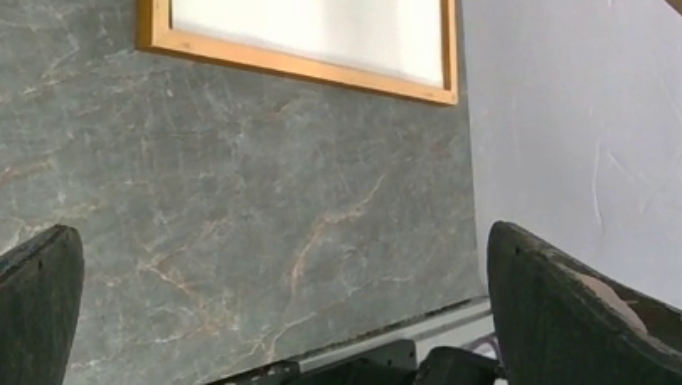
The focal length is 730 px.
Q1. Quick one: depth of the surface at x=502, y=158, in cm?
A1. About 92.3 centimeters

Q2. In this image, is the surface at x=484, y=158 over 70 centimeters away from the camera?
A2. Yes

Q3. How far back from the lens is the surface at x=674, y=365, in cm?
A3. About 8.2 centimeters

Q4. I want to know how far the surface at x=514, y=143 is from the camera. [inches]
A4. About 36.0 inches

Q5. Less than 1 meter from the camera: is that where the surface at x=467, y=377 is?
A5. Yes

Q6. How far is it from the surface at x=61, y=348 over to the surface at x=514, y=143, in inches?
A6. About 32.6 inches

